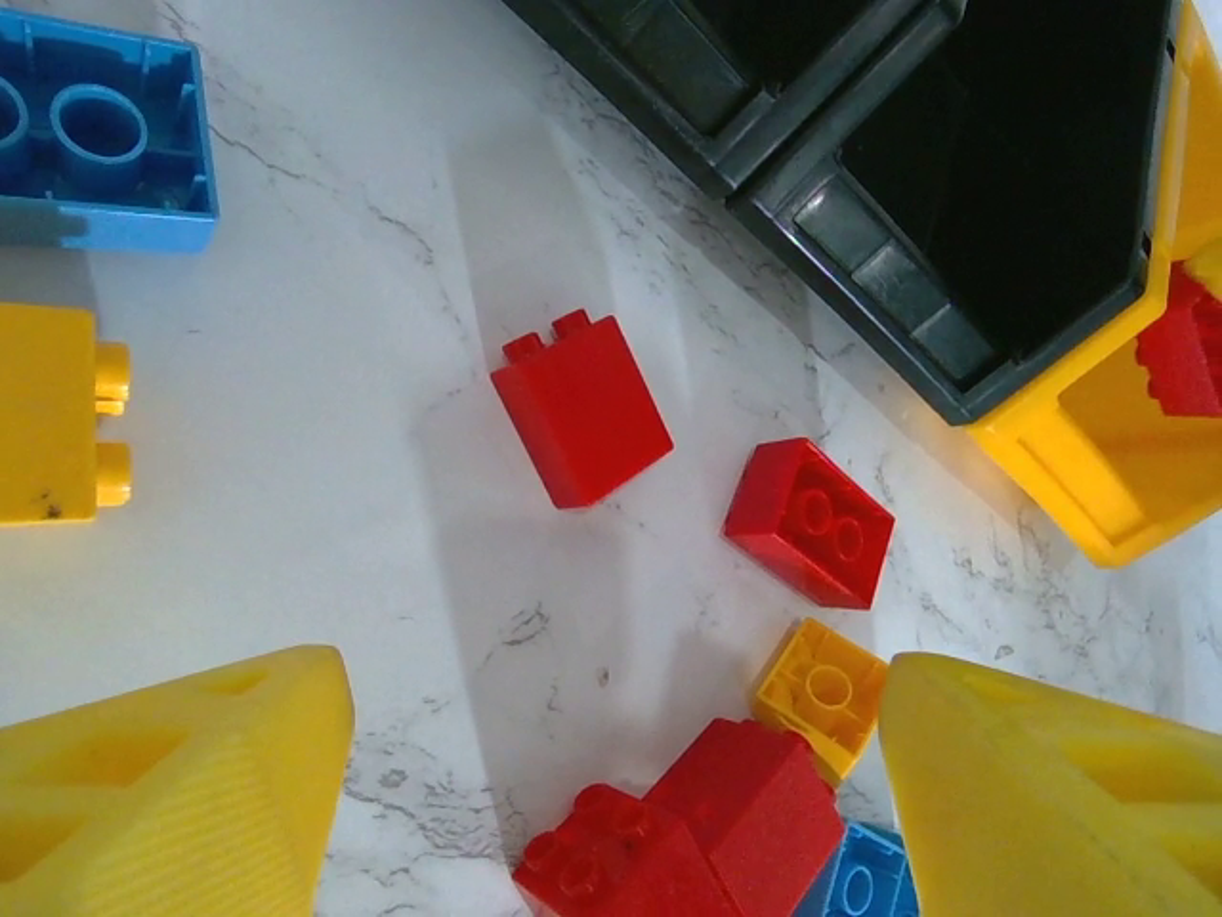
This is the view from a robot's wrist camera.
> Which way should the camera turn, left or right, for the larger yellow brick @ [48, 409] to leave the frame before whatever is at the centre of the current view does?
Right.
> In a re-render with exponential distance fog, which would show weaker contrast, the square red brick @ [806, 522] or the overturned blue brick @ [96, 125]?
The square red brick.
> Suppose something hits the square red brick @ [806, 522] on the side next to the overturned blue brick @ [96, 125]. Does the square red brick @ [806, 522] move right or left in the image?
Right.
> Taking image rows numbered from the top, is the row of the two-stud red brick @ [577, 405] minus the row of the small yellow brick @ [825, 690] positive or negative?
Negative.
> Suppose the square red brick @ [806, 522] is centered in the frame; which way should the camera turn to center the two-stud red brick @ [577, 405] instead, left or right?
Left.
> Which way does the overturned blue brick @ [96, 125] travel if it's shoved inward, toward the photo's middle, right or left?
Right.
